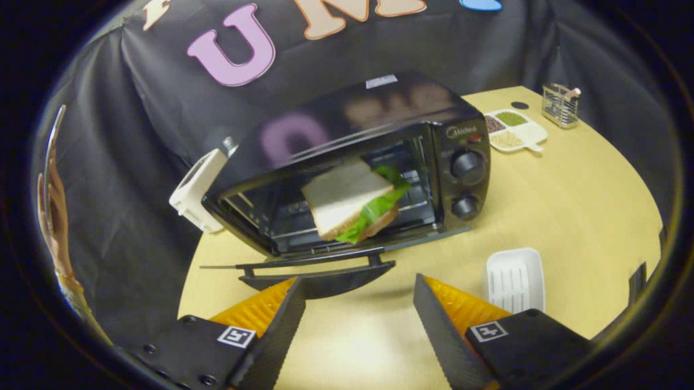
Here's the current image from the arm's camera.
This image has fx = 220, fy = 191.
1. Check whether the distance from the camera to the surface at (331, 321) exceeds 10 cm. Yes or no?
Yes
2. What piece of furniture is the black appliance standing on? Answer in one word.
Table
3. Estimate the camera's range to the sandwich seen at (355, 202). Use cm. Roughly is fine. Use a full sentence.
Relative to the camera, the sandwich seen at (355, 202) sits at a depth of 25 cm.
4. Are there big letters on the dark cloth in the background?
Yes, there are.
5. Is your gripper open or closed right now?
It's open.
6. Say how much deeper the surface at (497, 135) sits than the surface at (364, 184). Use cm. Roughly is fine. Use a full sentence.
In this image, the surface at (497, 135) is behind the surface at (364, 184) by roughly 11 cm.
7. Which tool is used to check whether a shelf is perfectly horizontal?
A spirit level
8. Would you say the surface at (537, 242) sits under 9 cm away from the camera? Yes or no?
No
